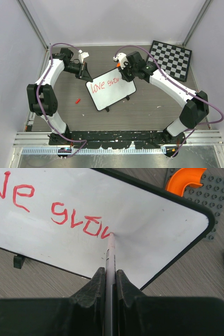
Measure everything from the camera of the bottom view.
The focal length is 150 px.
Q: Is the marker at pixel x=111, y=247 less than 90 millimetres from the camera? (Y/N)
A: N.
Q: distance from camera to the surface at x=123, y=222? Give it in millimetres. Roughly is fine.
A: Around 166 millimetres.
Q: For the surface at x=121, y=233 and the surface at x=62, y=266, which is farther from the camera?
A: I think the surface at x=62, y=266.
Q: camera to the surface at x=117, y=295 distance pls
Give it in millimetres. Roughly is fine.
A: The depth is 104 millimetres.
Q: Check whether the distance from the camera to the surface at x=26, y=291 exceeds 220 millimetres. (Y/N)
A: Y.
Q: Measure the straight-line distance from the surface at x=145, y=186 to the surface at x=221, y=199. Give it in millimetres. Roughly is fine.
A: approx 255 millimetres
